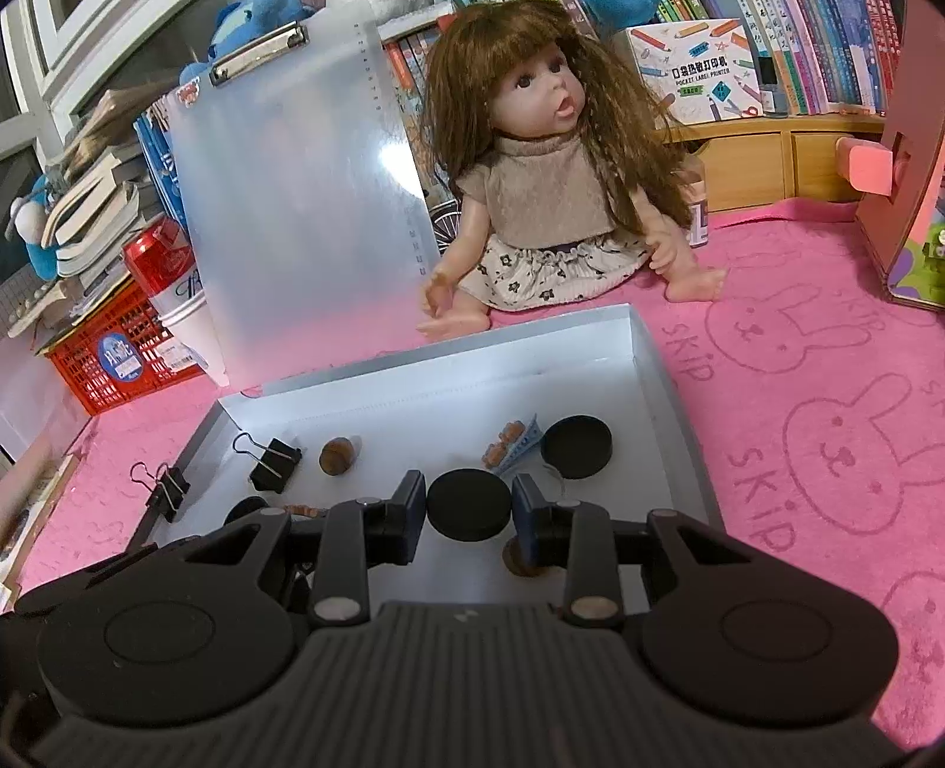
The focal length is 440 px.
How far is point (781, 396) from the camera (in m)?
0.18
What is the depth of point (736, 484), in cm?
15.9
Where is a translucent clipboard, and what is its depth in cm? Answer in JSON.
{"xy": [296, 201], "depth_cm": 33.6}
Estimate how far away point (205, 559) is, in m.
0.07
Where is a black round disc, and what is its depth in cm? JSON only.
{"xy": [468, 505], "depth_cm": 12.8}
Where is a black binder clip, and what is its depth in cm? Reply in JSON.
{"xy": [273, 464], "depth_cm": 25.1}
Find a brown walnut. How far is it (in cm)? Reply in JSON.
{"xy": [338, 455], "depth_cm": 23.6}
